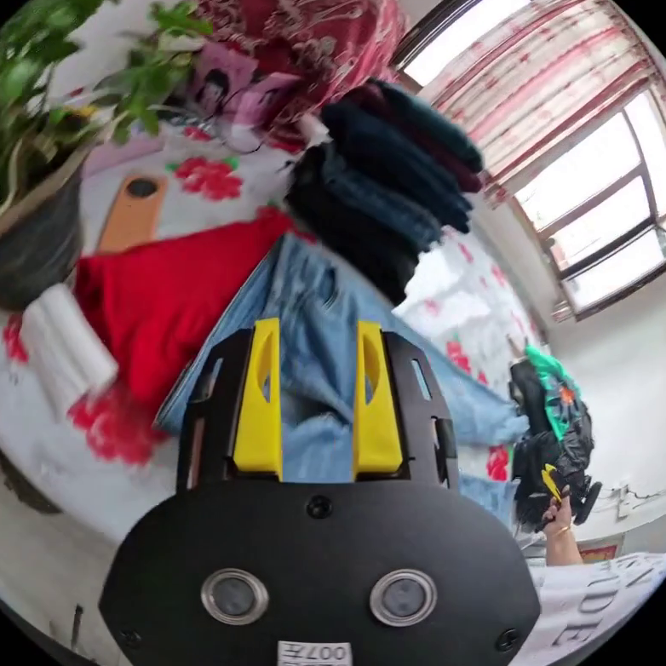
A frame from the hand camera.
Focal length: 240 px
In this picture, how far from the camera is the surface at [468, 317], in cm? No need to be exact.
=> 85
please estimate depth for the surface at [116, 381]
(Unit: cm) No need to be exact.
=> 20
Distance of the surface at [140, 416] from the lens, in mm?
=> 206
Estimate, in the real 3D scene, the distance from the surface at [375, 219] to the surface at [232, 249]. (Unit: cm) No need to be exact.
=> 30
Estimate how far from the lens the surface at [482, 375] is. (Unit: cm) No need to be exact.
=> 74
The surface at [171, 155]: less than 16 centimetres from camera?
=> No
